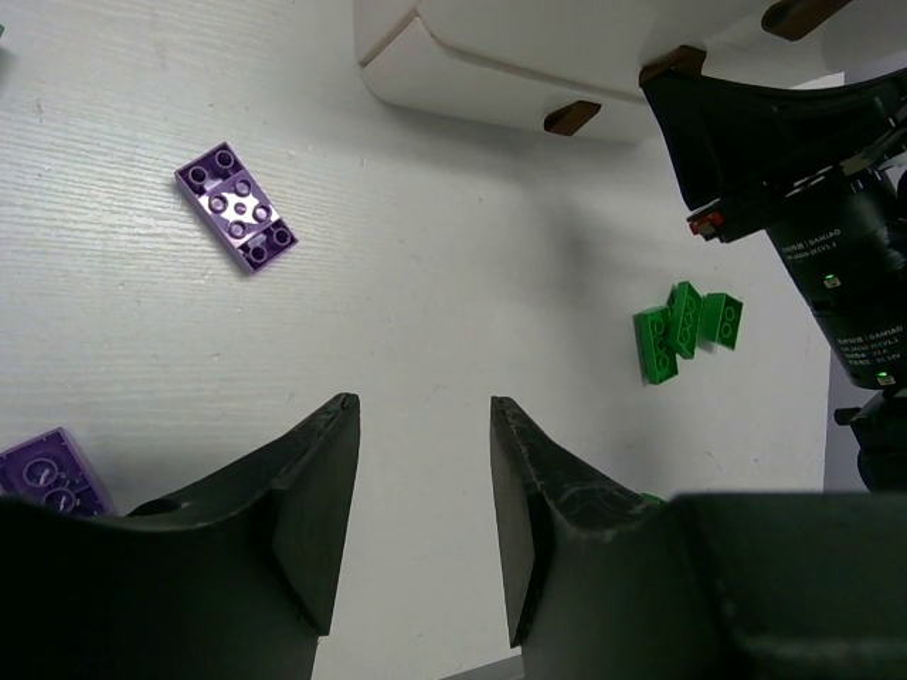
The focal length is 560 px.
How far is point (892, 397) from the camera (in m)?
0.284
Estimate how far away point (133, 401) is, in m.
0.289
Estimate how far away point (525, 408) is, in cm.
42.3
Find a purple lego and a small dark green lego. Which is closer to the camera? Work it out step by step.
Purple lego: at (216, 183), depth ≈ 29.3 cm
Small dark green lego: at (723, 312), depth ≈ 51.1 cm
Depths: 29.3 < 51.1
Answer: purple lego
